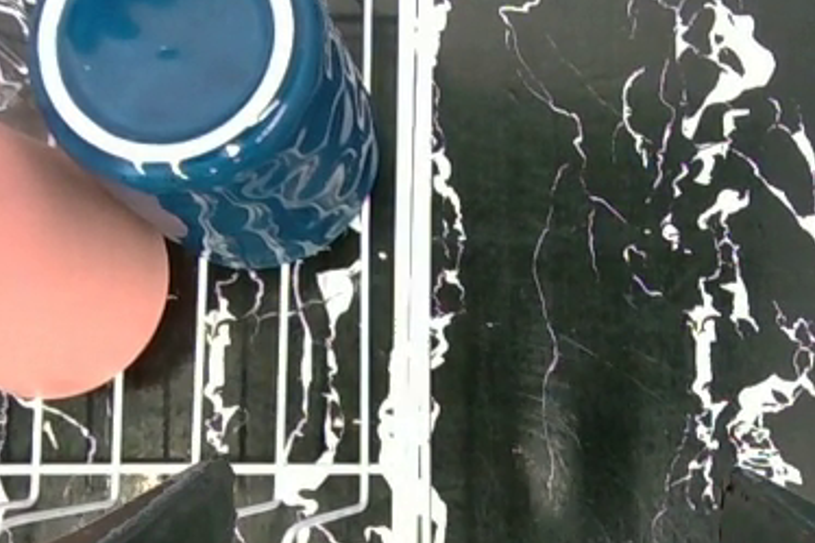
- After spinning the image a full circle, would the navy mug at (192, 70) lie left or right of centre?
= left
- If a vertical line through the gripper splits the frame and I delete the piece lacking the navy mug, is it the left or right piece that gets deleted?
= right
